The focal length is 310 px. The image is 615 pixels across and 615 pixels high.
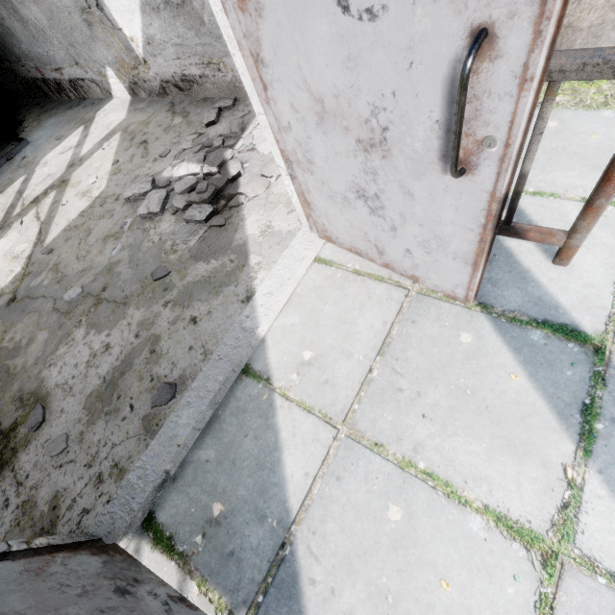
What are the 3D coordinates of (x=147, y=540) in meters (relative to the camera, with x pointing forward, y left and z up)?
(1.73, 0.90, -1.31)

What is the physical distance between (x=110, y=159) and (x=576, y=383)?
5535 mm

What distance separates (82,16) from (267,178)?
14.1 feet

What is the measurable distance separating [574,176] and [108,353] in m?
3.64

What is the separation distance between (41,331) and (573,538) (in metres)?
3.90

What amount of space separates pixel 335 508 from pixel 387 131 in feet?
5.75

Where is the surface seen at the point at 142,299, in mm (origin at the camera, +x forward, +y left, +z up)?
(2619, 1404, 70)

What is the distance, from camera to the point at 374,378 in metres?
1.82

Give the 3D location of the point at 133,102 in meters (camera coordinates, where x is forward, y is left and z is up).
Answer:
(5.24, 2.97, 3.49)

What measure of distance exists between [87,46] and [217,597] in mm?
7129

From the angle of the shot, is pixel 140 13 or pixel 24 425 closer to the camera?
pixel 24 425

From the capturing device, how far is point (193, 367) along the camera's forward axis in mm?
2109

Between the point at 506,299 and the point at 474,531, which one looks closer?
the point at 474,531

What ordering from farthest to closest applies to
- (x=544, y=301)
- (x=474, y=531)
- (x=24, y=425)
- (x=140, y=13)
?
1. (x=140, y=13)
2. (x=24, y=425)
3. (x=544, y=301)
4. (x=474, y=531)

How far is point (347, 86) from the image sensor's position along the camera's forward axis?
1.19 metres

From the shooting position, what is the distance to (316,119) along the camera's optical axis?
1432 millimetres

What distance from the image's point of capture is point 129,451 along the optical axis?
1932mm

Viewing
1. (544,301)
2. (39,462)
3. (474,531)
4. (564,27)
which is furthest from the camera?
(564,27)

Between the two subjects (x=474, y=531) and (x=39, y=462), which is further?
(x=39, y=462)

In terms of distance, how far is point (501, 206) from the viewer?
3.92 feet

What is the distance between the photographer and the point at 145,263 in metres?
2.86

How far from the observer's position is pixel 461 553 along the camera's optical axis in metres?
1.33

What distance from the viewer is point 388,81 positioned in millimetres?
1063
